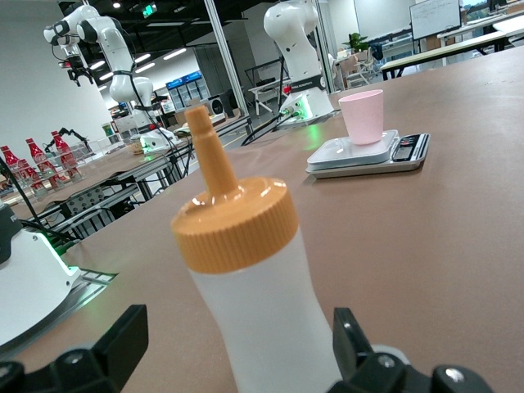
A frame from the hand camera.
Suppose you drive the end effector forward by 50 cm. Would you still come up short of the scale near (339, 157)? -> No
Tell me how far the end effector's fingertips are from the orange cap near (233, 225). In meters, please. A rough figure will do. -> 0.07 m
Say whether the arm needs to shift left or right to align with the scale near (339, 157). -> Right
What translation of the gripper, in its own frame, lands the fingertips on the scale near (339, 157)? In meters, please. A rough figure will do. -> 0.14 m to the right, then 0.08 m up, then 0.40 m forward
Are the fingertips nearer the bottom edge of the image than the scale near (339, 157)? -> Yes
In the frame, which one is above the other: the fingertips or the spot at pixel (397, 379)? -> The fingertips
